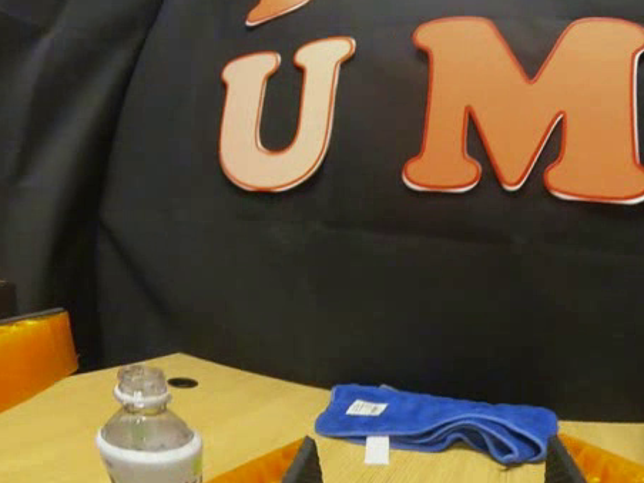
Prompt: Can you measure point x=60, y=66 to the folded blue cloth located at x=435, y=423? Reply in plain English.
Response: I get 43.8 inches.

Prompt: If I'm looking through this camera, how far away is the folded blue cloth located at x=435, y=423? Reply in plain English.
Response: Maybe 20.0 inches.

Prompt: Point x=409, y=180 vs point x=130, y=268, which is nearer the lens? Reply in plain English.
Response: Point x=409, y=180 is nearer.

